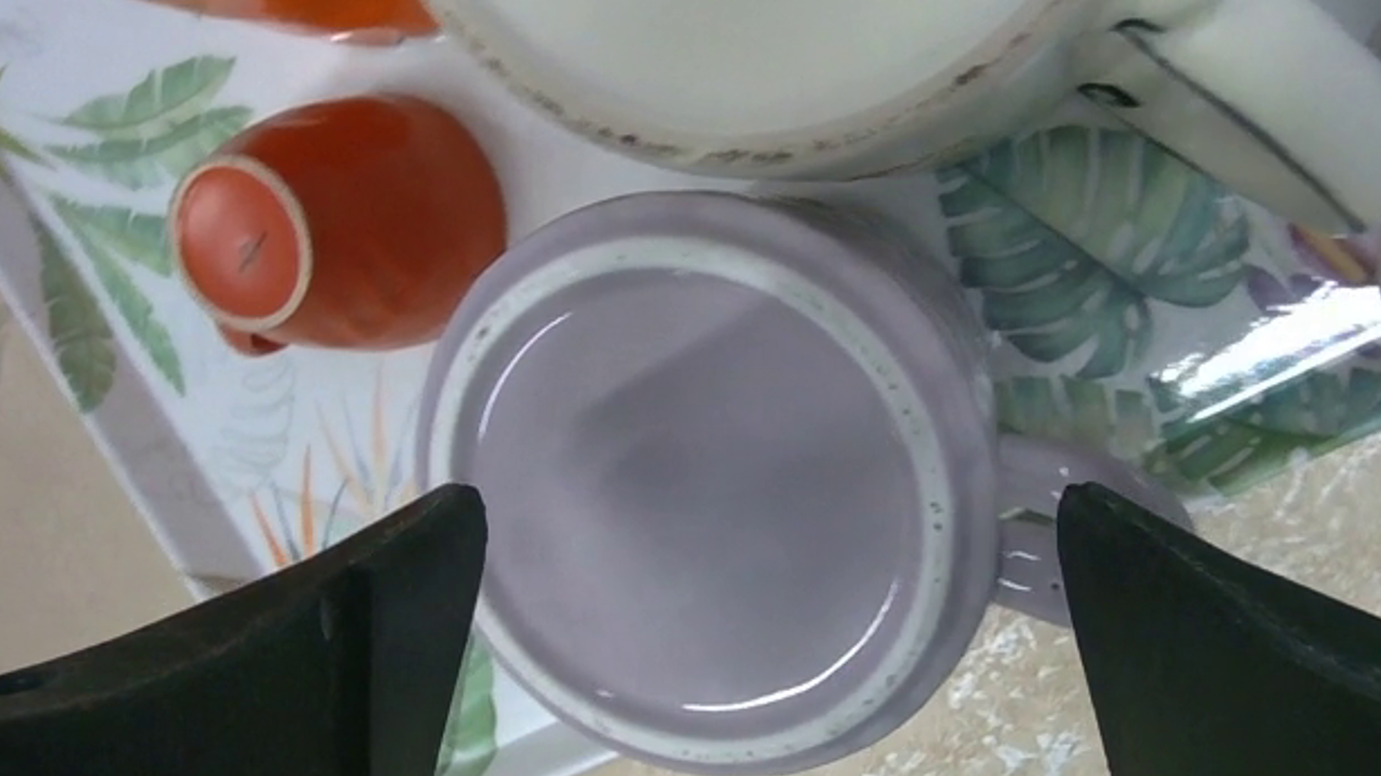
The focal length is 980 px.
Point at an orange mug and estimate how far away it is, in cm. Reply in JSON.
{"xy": [336, 219], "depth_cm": 20.6}
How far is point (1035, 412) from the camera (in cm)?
22.4
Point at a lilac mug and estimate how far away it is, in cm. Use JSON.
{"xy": [705, 414], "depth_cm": 15.2}
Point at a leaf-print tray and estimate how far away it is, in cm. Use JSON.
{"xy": [1208, 352], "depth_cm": 21.1}
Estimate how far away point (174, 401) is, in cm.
29.8
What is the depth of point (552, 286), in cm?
15.3
